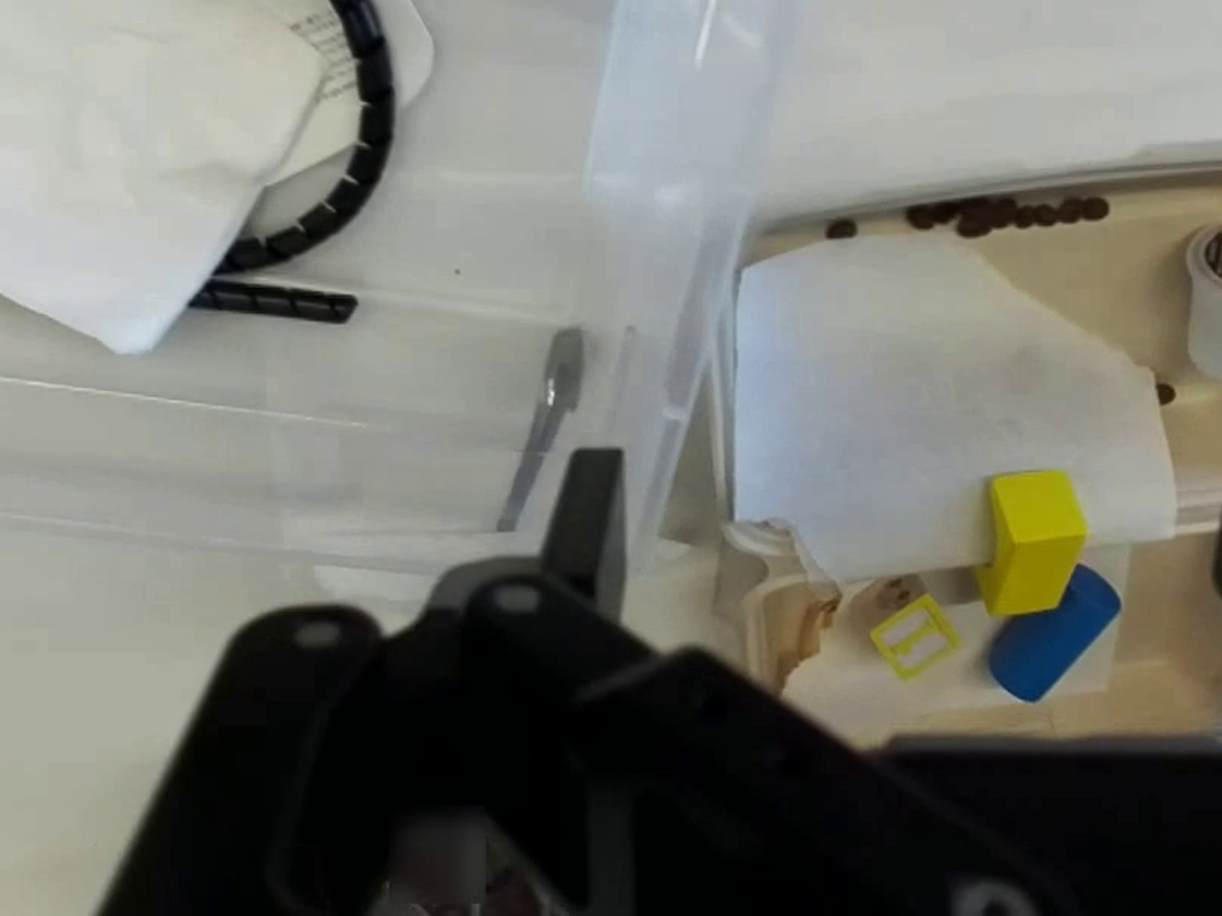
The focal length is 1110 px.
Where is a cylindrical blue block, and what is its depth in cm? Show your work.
Position in the image: (1053, 644)
Edges: (999, 685), (1106, 578)
Apparent span = sqrt((1106 - 999)^2 + (685 - 578)^2) = 151 px
True span: about 6.7 cm
Distance from the camera = focal length * true span / apparent span = 1110 * 6.7 / 151 = 49.3 cm
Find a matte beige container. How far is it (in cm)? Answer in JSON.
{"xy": [1136, 282], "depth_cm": 41.9}
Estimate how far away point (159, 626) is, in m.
0.47
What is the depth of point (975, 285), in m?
0.41
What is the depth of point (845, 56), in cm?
36.8
